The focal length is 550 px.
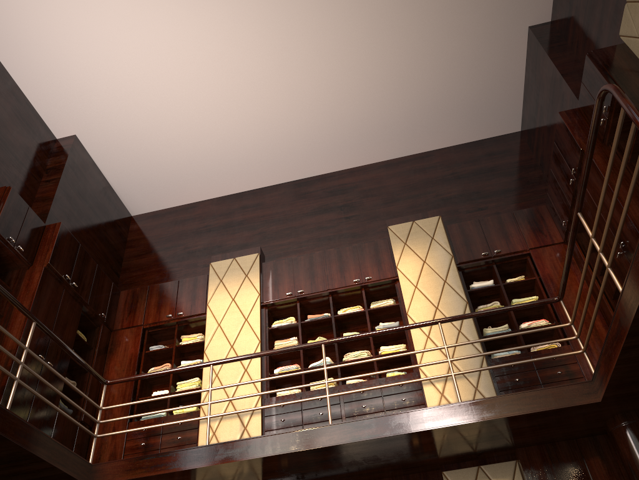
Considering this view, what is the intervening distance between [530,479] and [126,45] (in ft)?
18.5

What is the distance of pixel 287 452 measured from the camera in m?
4.04

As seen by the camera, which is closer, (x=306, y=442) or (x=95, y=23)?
(x=306, y=442)

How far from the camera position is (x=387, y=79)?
21.4 ft

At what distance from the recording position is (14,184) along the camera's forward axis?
19.0 feet

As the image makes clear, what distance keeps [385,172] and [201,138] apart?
7.90 ft

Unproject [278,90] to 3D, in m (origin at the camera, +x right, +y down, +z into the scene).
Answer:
(-0.49, -1.76, 6.54)

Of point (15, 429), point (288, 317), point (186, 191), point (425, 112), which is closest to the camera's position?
point (15, 429)

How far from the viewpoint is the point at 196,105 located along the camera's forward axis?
21.6 feet

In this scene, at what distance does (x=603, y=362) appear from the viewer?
11.8 feet

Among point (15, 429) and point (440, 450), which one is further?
point (440, 450)

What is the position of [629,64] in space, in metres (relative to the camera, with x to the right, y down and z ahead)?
(2.48, -1.40, 4.42)

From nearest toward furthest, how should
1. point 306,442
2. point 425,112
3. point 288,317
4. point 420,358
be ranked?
1. point 306,442
2. point 420,358
3. point 288,317
4. point 425,112

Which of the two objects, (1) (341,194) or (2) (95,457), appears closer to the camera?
(2) (95,457)

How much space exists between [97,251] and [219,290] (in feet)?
5.67

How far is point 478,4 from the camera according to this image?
234 inches

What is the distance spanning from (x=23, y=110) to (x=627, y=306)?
621 cm

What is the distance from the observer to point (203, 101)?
656cm

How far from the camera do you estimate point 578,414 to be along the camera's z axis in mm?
3932

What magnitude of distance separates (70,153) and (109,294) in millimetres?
1757

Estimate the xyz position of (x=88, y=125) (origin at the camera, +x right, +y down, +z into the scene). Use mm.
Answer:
(-2792, -1375, 6682)

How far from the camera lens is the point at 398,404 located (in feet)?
16.2

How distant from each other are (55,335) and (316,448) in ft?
7.07
